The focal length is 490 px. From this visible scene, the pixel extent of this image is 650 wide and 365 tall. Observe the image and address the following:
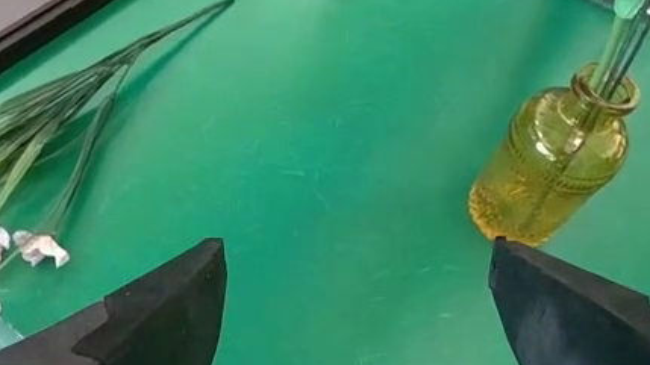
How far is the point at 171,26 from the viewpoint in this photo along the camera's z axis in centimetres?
41.7

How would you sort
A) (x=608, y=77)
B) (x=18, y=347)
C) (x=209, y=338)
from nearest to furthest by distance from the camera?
(x=18, y=347) → (x=209, y=338) → (x=608, y=77)

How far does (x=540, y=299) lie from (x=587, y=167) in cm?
20.1

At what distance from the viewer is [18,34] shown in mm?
378

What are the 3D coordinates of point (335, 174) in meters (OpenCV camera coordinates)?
(0.007, -0.005, 0.348)

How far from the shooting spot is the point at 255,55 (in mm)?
411

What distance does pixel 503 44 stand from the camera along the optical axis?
1.477ft

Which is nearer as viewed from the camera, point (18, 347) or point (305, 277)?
point (18, 347)

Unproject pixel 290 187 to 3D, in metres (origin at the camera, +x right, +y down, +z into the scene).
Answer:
(-0.024, 0.003, 0.338)

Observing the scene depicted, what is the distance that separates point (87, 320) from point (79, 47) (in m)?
0.391

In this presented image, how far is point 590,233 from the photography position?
0.344 meters

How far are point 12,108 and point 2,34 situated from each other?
93 mm

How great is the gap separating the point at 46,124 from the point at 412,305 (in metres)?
0.269

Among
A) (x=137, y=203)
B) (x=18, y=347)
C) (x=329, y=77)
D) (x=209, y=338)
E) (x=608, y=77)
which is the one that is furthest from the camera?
(x=329, y=77)

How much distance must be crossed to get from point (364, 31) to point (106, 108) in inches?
9.04

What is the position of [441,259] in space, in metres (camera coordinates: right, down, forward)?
(0.074, 0.049, 0.316)

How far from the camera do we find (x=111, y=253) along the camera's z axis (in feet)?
0.978

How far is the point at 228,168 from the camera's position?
0.343m

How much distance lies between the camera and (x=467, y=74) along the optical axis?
42.3 centimetres

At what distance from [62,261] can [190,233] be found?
75mm

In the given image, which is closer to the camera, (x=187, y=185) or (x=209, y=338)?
(x=209, y=338)

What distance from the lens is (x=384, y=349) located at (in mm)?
280

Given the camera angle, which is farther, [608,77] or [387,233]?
[387,233]
